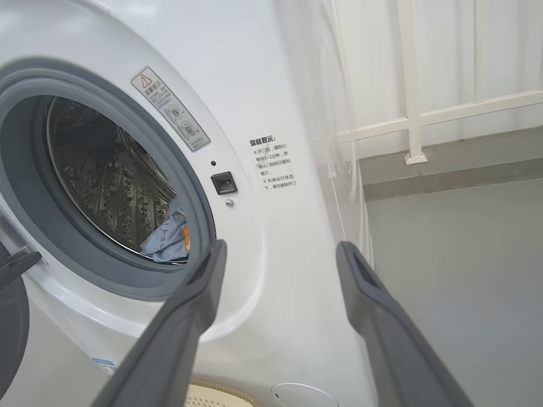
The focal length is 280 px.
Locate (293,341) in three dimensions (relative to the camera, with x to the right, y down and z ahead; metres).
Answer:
(0.028, 0.168, 0.333)

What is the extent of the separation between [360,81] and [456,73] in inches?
10.07

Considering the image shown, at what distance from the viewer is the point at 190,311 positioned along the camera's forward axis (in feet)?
0.232

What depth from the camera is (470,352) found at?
455 millimetres

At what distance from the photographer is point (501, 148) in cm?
79.1

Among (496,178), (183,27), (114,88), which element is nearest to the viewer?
(183,27)

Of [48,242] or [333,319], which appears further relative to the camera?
[48,242]

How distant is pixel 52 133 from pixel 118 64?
0.864 ft

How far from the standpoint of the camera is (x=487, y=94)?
2.447ft

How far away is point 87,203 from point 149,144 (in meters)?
0.333

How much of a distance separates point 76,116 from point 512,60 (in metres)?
1.031

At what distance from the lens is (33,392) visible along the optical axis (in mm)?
659

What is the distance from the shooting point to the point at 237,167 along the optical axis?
24.5cm

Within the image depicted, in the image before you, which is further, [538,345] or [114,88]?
[538,345]

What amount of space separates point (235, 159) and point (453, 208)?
747mm

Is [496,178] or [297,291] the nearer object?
[297,291]

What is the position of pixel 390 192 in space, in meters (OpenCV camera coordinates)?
(0.376, -0.033, 0.863)

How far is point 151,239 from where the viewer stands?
18.73 inches

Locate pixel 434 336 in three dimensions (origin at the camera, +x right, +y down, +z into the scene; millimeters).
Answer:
(301, 244, 497)

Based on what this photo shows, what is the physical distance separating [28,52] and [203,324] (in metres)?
0.307

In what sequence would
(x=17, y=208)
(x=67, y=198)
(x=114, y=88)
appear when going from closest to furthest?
(x=114, y=88) → (x=17, y=208) → (x=67, y=198)

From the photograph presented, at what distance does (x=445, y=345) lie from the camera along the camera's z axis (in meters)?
0.478

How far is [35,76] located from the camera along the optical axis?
251mm
